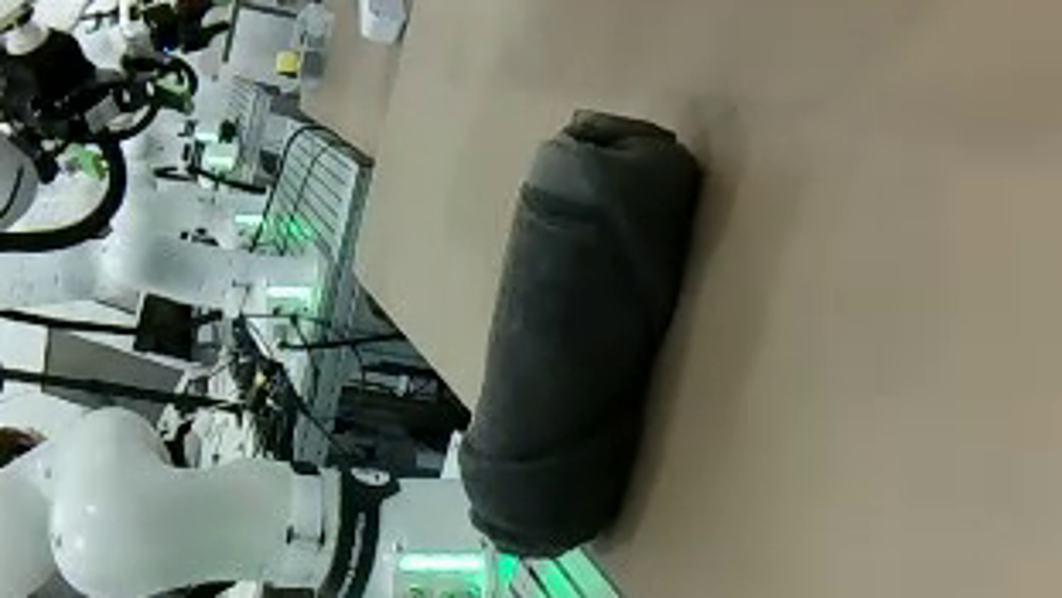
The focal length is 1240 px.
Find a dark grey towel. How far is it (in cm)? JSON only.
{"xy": [612, 189], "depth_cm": 53.1}
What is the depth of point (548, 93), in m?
0.788
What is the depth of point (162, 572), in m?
0.987
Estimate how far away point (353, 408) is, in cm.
213.0
